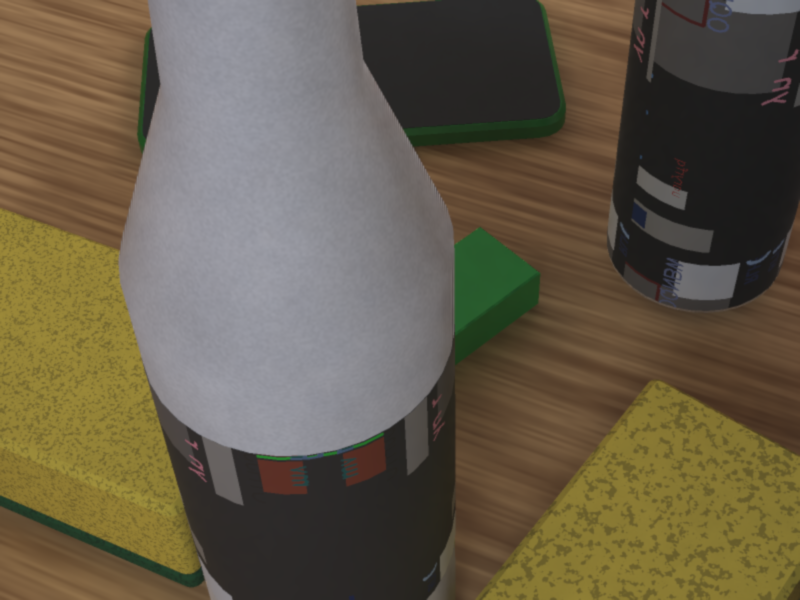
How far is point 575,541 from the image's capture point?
1.070 ft

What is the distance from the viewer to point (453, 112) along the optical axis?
18.11 inches

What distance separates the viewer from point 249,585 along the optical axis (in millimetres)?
290

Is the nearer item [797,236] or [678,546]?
[678,546]

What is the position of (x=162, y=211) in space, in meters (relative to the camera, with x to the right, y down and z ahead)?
(-0.038, -0.014, 0.223)

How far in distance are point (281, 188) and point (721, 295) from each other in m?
0.220

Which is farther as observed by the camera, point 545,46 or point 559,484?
point 545,46

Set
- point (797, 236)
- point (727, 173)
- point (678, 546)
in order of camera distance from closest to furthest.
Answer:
1. point (678, 546)
2. point (727, 173)
3. point (797, 236)

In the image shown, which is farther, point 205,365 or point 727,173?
point 727,173

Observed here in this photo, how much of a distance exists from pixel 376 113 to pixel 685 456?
6.13 inches

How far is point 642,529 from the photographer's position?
328 mm

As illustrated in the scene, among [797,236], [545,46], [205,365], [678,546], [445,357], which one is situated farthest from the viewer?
[545,46]

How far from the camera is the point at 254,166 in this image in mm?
210

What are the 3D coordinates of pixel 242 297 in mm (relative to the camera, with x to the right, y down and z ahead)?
(-25, 0, 222)

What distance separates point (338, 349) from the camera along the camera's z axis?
22.9 cm

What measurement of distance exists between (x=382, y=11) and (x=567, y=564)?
0.794 ft

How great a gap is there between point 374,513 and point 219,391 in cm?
4.9

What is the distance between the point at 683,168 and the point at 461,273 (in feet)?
0.243

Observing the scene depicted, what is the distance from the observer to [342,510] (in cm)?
26.3

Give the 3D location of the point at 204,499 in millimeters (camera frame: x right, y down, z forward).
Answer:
(-38, 39, 272)

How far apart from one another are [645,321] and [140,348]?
0.657ft

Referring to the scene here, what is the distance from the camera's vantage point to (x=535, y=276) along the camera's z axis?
40.5cm

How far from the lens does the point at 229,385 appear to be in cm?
23.3
